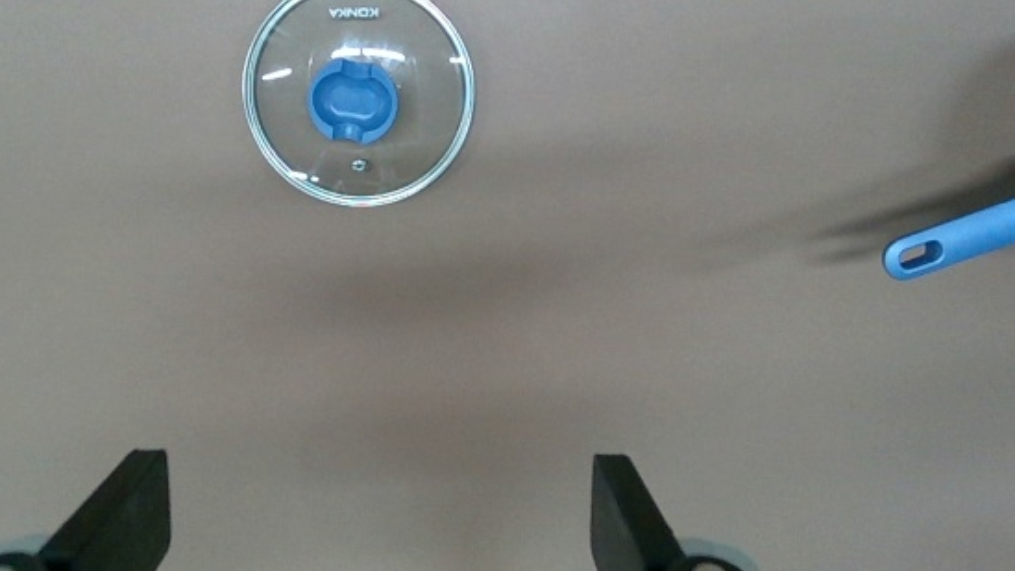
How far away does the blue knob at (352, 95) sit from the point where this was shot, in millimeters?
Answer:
491 millimeters.
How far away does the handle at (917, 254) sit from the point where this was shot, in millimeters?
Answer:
466 millimeters.
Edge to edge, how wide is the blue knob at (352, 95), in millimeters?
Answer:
60 millimeters.
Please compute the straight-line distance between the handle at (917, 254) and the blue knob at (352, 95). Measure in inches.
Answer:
15.3 inches.
